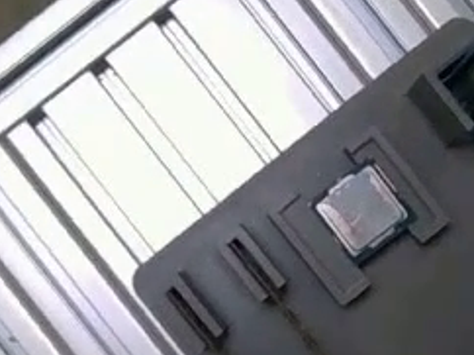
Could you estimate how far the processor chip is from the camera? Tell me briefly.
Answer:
The estimated depth of the processor chip from the camera is 358 millimetres.
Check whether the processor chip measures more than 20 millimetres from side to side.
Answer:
Yes
